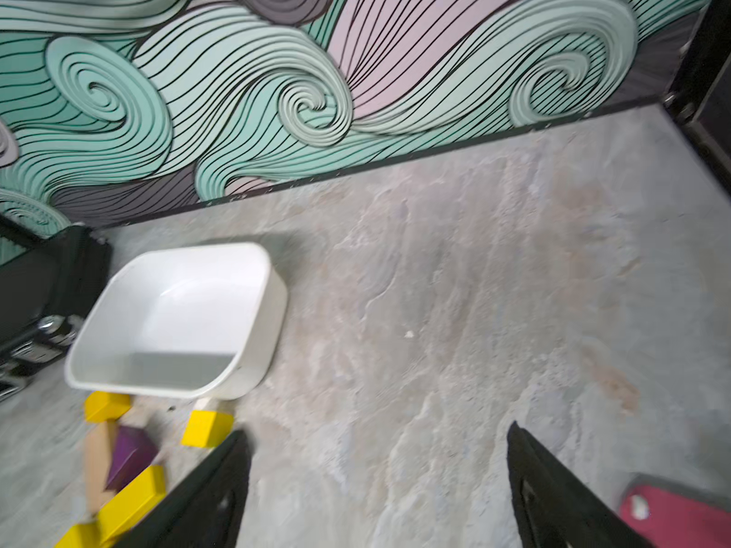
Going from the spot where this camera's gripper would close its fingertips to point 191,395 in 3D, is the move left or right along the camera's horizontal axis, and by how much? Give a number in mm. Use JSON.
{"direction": "left", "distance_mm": 164}

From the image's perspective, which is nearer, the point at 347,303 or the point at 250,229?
the point at 347,303

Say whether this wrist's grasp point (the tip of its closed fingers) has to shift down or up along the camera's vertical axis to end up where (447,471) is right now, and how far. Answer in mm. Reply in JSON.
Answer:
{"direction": "down", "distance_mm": 103}

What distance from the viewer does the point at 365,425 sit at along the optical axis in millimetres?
292

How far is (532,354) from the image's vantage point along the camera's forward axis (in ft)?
0.93

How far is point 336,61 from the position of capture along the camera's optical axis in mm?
407

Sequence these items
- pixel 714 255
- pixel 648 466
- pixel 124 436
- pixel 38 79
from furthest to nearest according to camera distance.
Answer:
pixel 38 79 → pixel 124 436 → pixel 714 255 → pixel 648 466

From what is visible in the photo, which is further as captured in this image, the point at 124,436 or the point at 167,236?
the point at 167,236

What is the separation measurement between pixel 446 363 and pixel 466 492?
97 millimetres

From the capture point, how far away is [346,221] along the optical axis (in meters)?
0.43

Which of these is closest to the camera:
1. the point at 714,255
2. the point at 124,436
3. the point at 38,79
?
the point at 714,255

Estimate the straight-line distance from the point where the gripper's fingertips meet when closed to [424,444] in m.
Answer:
0.20

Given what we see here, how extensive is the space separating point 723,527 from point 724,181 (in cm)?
30.8

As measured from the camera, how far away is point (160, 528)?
0.202 ft

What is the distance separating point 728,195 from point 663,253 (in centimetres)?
9.8

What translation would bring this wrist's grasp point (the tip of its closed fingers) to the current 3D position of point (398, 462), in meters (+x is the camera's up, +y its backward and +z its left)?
(-0.103, -0.174, -0.027)

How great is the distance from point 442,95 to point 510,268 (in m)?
0.25

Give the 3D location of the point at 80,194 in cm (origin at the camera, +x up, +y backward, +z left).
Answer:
(14.6, -61.1, 55.9)

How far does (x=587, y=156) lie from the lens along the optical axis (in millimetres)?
376

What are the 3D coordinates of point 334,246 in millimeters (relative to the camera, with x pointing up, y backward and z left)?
(35, -413, 40)

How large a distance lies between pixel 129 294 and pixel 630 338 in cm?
58.1

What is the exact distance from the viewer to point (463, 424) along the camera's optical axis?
0.27 m

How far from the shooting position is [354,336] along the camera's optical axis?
0.34 meters

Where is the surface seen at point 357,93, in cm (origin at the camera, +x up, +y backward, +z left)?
(24.0, -43.5, 1.1)

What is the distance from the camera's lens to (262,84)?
1.427 ft

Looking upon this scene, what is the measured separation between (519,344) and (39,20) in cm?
66.8
